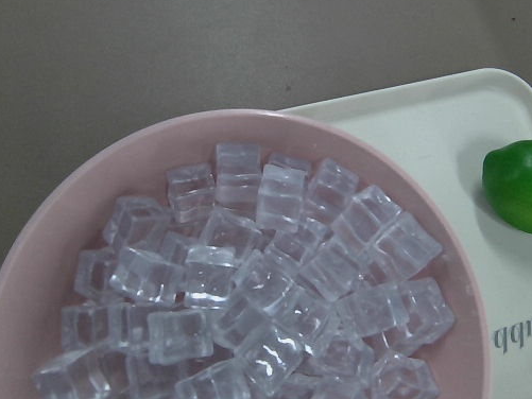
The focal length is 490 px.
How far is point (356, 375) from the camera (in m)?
0.230
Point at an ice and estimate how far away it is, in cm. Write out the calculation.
Pixel: (404, 386)
Endpoints: (373, 380), (438, 393)
Size in pixels = √((438 − 373)² + (393 − 380)²) = 66 px
True size ≈ 2.9 cm
Depth = focal length × true size / size in pixels = 490 × 2.9 / 66 = 21.5 cm
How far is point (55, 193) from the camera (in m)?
0.200
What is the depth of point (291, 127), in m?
0.226
